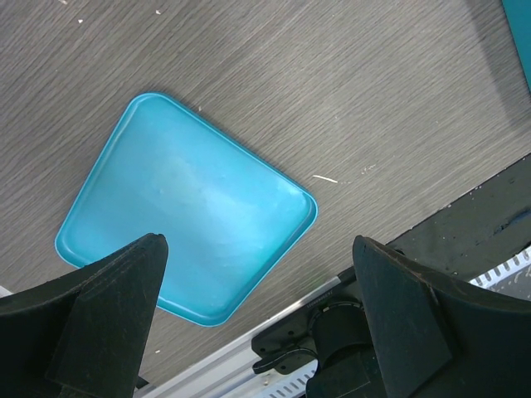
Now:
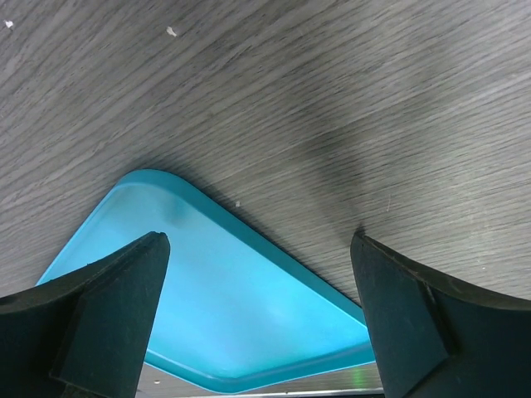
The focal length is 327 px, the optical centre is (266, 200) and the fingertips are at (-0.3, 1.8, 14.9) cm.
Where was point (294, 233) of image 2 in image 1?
[235, 123]
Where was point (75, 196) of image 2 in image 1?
[102, 128]
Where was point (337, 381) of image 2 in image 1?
[299, 283]
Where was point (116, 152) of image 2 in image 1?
[129, 87]
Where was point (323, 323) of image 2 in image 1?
[274, 201]
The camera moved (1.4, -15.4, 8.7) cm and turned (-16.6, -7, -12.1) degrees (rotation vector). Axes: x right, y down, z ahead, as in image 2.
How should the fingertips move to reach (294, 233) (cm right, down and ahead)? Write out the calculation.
Match in image 1: (235, 123)
Lens distortion: small
With the camera's turn undone = (235, 123) rotated by (16.6, 7, 12.1) degrees = (303, 12)
Shift in y = 12 - 233 = -221 px
Pixels from centre = 12 - 200 = -188 px
Depth = (focal length * move down - pixels from centre * move ahead) / shift = (327 * (-15.4) - (-188) * 8.7) / (-221) = (-5035.8 - (-1635.6)) / (-221) = -3400.2 / (-221) = 15.4 cm
Right of the camera = (x - centre x) * depth / focal length = (294 - 266) * 15.4 / 327 = 1.3 cm
Down from the camera = (y - centre y) * depth / focal length = (233 - 200) * 15.4 / 327 = 1.6 cm
Offset = (right, down, depth) - fingertips = (1.3, 1.6, 15.4) - (-0.3, 1.8, 14.9) = (1.6, -0.2, 0.5) cm
Between the fingers? yes
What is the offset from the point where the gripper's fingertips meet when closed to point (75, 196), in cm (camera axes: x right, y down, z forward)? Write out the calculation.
Match in image 1: (102, 128)
Lens distortion: small
With the camera's turn undone = (102, 128) rotated by (16.6, 7, 12.1) degrees = (162, -7)
Shift in y = -7 - 196 = -203 px
Pixels from centre = -7 - 200 = -207 px
Depth = (focal length * move down - pixels from centre * move ahead) / shift = (327 * (-15.4) - (-207) * 8.7) / (-203) = (-5035.8 - (-1800.9)) / (-203) = -3234.9 / (-203) = 15.9 cm
Right of the camera = (x - centre x) * depth / focal length = (75 - 266) * 15.9 / 327 = -9.3 cm
Down from the camera = (y - centre y) * depth / focal length = (196 - 200) * 15.9 / 327 = -0.2 cm
Offset = (right, down, depth) - fingertips = (-9.3, -0.2, 15.9) - (-0.3, 1.8, 14.9) = (-9.0, -2.0, 1.0) cm
Between the fingers? no
